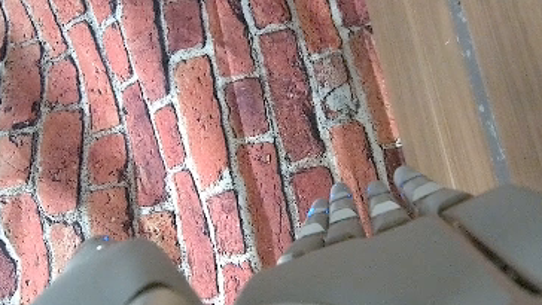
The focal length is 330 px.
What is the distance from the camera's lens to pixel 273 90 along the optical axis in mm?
494

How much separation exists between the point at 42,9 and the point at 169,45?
28.7 cm

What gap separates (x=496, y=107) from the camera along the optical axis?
0.209 metres

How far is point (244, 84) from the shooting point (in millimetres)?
498

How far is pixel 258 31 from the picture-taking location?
1.703 ft

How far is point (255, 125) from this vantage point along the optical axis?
1.589ft

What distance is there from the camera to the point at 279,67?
0.502 meters

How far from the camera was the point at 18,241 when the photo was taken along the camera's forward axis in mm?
535

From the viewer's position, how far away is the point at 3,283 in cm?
53.9

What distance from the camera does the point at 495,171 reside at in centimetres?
22.7

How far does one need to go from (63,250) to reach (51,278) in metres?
0.043

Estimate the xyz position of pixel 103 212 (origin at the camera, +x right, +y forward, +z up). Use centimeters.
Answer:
(-25.6, 52.0, -8.5)

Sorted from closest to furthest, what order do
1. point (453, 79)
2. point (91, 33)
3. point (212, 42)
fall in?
1. point (453, 79)
2. point (212, 42)
3. point (91, 33)

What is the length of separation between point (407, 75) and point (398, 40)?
0.041 metres

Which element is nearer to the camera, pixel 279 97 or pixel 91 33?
pixel 279 97

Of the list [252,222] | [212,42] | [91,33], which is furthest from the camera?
[91,33]

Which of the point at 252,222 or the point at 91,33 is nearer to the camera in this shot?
the point at 252,222

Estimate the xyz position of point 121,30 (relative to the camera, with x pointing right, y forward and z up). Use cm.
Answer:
(-23.8, 54.7, 18.0)

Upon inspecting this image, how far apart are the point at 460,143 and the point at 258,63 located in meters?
0.316

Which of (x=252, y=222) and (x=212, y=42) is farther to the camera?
(x=212, y=42)

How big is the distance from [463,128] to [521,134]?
0.247 feet

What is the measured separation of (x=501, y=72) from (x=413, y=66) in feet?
0.535

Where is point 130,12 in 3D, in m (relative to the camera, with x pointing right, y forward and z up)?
(-0.222, 0.542, 0.204)
